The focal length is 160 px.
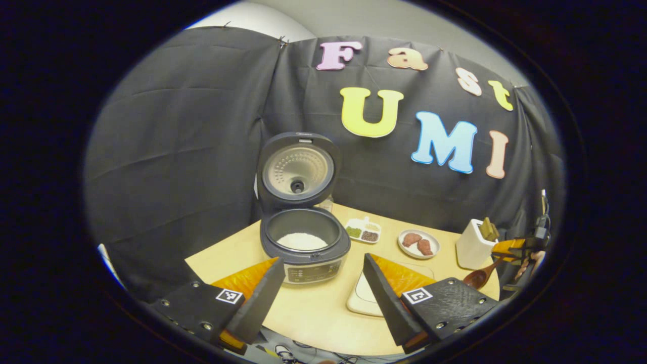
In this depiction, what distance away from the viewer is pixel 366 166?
2.913 ft

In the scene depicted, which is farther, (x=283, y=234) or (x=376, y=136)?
(x=376, y=136)

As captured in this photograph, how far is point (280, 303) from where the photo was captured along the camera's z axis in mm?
322

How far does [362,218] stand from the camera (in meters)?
0.86

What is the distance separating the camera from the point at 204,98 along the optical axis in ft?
1.95

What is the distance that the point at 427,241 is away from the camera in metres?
0.62

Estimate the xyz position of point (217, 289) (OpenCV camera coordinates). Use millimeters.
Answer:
(-64, 70, 60)

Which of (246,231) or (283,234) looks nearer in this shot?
(283,234)

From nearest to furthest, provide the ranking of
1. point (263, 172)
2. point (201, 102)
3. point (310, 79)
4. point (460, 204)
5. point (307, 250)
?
point (307, 250)
point (263, 172)
point (201, 102)
point (460, 204)
point (310, 79)

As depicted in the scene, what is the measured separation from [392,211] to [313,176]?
62.4 centimetres

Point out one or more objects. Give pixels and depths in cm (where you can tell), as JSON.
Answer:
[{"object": "plate", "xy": [418, 243], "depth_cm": 62.1}, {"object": "tabletop", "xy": [324, 319]}, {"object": "divided dish", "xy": [363, 230], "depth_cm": 73.1}, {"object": "chopstick holder", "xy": [474, 246]}]

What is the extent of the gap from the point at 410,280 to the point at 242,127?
1124 millimetres

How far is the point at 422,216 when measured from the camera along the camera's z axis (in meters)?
0.84

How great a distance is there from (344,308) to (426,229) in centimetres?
70.3

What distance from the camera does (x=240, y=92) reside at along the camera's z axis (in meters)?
0.78

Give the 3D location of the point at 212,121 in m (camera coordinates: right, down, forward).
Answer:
(-0.657, -0.432, 0.700)

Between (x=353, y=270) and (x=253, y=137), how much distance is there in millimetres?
1047

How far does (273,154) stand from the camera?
403 mm
